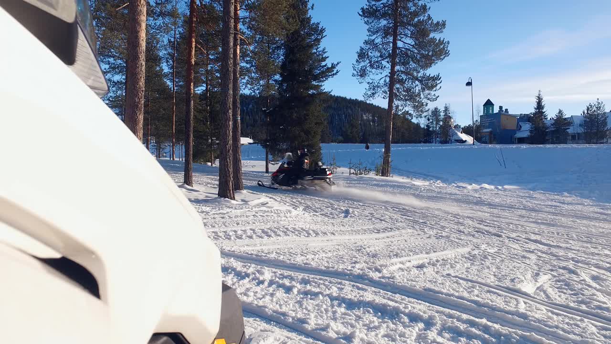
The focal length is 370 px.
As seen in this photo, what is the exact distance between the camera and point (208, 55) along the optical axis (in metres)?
13.9

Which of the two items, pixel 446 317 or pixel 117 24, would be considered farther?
pixel 117 24

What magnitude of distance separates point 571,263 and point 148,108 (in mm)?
30206

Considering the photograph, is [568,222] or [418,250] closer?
[418,250]

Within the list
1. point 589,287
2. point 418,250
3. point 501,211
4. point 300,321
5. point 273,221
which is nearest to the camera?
point 300,321

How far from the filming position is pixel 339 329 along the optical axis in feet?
9.55

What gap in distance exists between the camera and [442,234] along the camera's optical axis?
638 centimetres

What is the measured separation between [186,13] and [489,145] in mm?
26841

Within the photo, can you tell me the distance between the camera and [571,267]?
4.66 m

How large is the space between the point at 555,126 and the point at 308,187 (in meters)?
52.1

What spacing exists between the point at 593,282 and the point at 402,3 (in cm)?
1717

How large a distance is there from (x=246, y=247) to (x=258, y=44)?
8.76 meters

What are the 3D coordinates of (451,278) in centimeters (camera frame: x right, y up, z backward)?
(165, -120, -413)

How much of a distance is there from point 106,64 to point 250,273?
63.8ft

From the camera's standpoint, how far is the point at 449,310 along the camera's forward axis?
3.28 metres

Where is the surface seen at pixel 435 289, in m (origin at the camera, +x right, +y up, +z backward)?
(1.33, -1.21, -3.75)

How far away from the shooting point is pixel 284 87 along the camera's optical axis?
21.9 meters

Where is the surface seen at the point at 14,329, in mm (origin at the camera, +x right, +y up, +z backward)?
(-479, -260, -602)

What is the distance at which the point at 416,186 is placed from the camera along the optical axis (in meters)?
13.7

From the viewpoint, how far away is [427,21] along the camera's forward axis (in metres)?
17.6

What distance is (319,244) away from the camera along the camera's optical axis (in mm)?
5535

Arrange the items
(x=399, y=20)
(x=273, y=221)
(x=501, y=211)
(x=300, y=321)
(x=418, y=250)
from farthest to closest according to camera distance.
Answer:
(x=399, y=20) > (x=501, y=211) > (x=273, y=221) > (x=418, y=250) > (x=300, y=321)

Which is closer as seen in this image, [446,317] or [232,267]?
[446,317]
